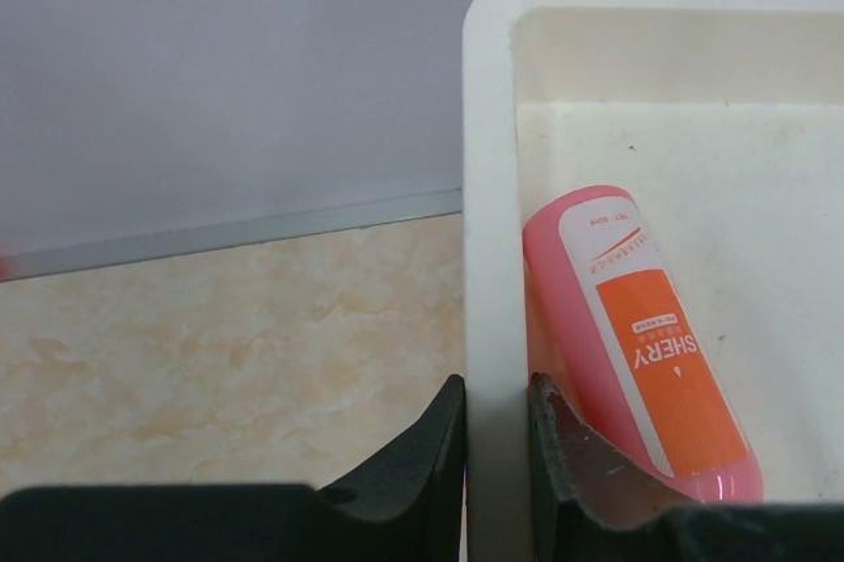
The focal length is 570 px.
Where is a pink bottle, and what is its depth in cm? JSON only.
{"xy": [652, 400], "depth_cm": 12.6}
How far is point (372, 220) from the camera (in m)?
0.46
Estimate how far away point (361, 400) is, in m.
0.39
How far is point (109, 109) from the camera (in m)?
0.35
